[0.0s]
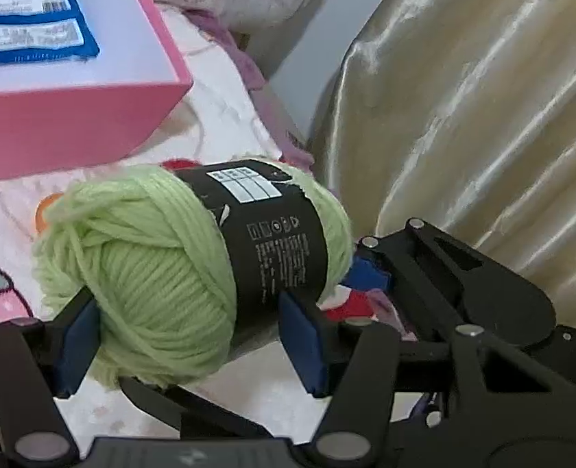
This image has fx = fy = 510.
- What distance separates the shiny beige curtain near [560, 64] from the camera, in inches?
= 26.1
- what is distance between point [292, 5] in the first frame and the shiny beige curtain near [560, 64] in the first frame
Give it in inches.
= 16.5
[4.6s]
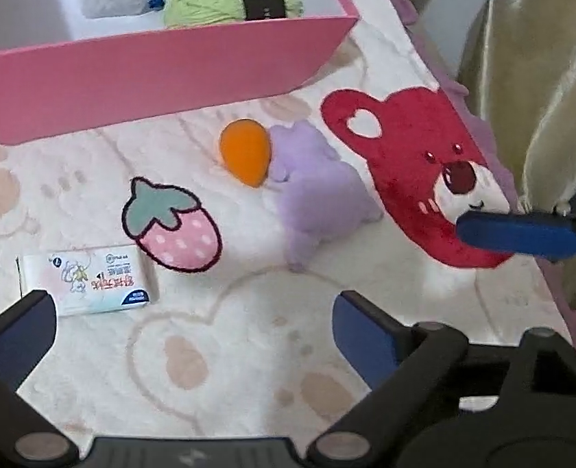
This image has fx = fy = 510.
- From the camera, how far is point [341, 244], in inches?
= 16.8
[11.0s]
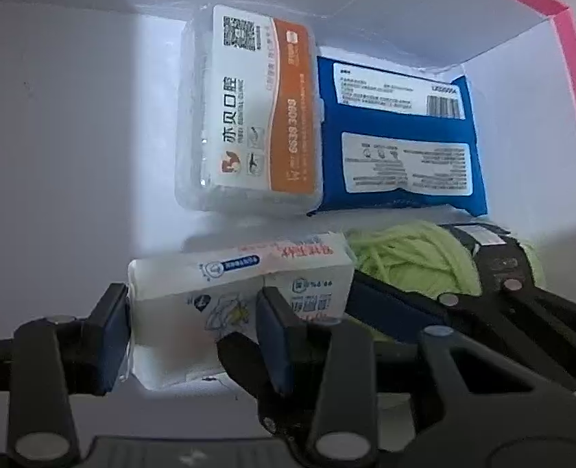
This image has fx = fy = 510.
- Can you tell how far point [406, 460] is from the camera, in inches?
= 2.5
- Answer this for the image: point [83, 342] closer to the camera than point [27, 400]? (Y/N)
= N
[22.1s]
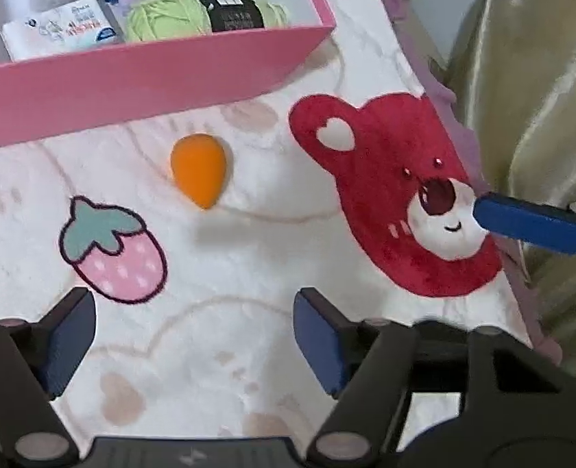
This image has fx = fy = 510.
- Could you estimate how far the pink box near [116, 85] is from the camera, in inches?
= 11.6
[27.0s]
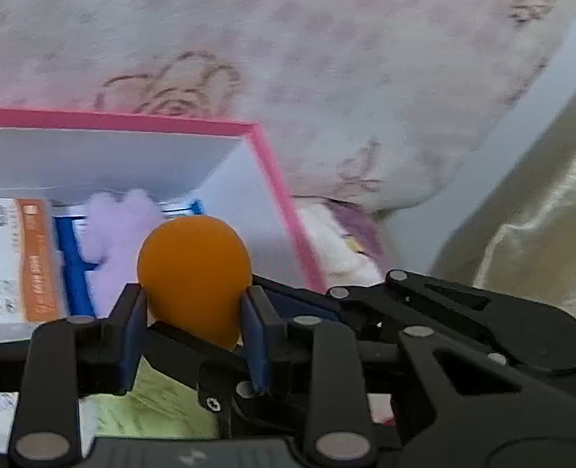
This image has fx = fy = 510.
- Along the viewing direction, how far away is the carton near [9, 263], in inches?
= 10.2
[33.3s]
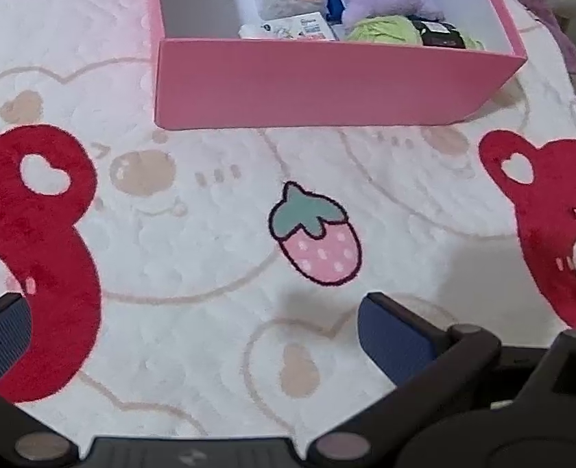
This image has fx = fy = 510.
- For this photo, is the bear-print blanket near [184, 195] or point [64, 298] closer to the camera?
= point [64, 298]
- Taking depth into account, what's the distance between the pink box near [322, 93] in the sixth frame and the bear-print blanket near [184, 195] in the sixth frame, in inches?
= 4.9
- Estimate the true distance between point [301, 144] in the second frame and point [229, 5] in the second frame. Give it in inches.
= 4.9
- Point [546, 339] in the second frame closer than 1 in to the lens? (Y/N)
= N
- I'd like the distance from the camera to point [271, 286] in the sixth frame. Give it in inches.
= 14.2
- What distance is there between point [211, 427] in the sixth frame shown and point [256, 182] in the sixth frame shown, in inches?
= 7.1
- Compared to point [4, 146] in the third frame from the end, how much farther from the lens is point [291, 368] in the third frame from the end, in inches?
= 2.5
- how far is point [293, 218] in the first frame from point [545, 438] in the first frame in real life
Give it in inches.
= 4.3
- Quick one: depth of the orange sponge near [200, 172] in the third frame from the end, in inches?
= 13.8
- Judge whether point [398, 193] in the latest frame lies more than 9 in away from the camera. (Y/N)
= Y
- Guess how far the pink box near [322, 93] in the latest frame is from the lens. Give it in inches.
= 14.2
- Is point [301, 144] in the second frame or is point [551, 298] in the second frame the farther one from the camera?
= point [551, 298] in the second frame
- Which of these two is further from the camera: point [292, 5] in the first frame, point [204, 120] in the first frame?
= point [292, 5] in the first frame
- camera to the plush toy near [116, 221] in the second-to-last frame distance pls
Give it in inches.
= 12.0
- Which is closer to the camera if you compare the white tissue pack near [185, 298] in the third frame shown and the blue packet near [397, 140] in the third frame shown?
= white tissue pack
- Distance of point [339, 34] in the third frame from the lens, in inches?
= 9.7
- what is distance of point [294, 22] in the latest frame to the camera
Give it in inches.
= 16.3
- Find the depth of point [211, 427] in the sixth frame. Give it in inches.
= 12.4
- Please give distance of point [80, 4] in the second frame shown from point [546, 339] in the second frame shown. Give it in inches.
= 16.8
